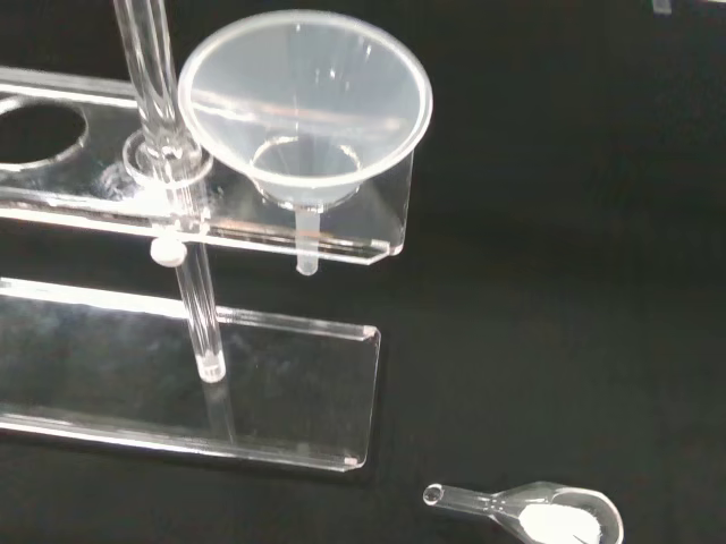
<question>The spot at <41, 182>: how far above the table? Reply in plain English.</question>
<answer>Its height is 18.2cm.</answer>
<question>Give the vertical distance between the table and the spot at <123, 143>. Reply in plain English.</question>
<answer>It's 18.2cm up.</answer>
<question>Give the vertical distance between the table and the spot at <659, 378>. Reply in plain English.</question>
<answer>It's 0.0cm up.</answer>
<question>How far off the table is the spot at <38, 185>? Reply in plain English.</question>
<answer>It's 18.2cm up.</answer>
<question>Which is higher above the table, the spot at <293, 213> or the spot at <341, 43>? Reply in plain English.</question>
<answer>It's the spot at <341, 43>.</answer>
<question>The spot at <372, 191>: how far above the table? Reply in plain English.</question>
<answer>Its height is 18.6cm.</answer>
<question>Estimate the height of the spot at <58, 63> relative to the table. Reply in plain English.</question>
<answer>Its height is 0.0cm.</answer>
